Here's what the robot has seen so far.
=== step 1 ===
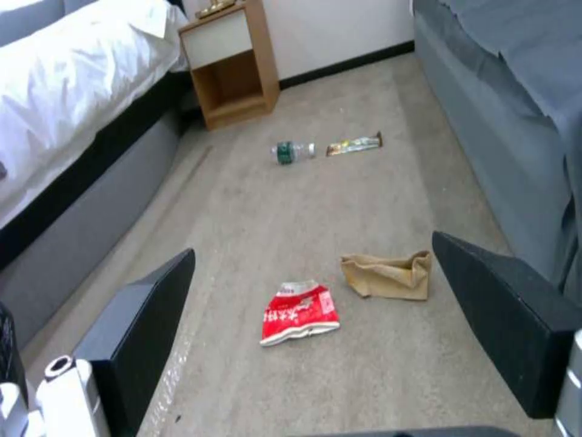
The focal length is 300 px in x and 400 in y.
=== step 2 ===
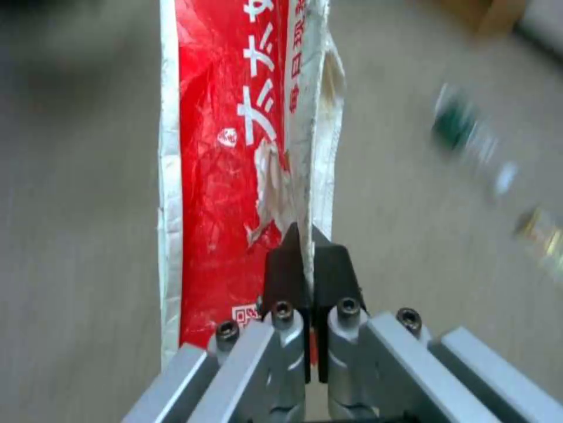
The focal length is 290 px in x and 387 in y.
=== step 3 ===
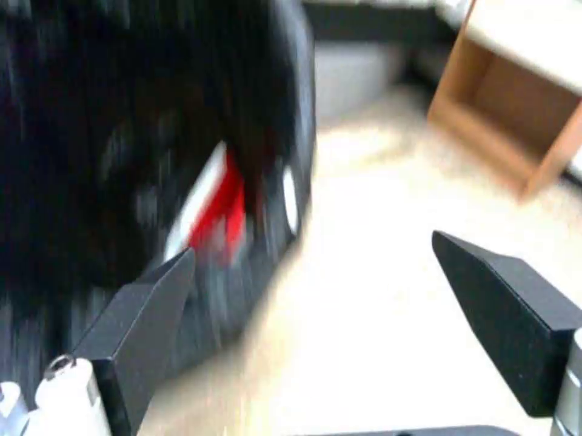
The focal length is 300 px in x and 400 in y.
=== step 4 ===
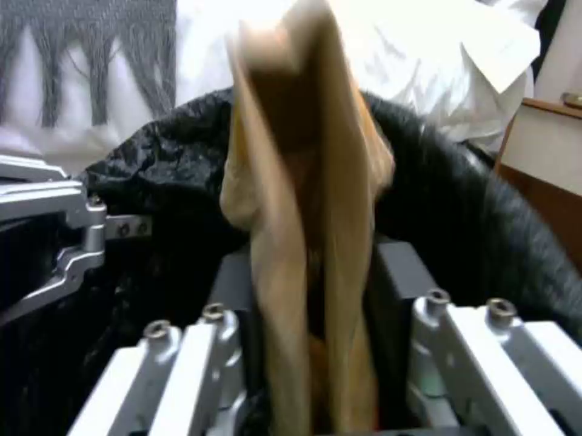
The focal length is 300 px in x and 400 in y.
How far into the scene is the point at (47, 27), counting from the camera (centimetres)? About 35.1 cm
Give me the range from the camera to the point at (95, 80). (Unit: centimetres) About 38.6 cm
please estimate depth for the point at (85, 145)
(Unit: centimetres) About 41.0 cm
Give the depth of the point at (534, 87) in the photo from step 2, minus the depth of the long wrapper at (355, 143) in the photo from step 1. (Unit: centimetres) -29.1 cm
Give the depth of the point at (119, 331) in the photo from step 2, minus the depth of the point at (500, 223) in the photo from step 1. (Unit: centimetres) -39.2 cm
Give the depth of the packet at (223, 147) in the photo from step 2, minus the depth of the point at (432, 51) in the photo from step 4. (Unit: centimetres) -56.7 cm
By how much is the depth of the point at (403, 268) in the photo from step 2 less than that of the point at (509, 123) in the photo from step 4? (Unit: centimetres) 55.1 cm
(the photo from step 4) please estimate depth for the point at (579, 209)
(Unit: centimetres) About 98.8 cm
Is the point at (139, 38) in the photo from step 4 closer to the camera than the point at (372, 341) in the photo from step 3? Yes
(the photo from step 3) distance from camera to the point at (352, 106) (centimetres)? About 100.3 cm
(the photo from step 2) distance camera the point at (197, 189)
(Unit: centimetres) About 14.8 cm
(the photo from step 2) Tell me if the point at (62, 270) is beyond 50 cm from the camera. No
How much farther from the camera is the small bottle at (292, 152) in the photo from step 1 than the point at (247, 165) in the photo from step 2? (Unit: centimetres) 100.9 cm
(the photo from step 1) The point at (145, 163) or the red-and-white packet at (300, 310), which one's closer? The red-and-white packet at (300, 310)
